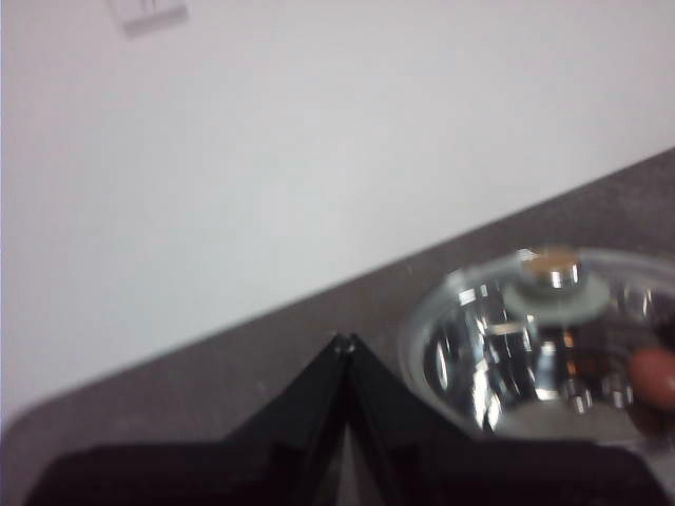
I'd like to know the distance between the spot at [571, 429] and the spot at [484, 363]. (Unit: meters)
~0.087 m
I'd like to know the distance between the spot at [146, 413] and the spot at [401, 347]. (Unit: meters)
~0.423 m
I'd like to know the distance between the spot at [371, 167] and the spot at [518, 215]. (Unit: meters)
~0.298 m
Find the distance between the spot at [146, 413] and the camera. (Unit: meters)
~0.640 m
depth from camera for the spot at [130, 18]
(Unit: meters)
~0.598 m
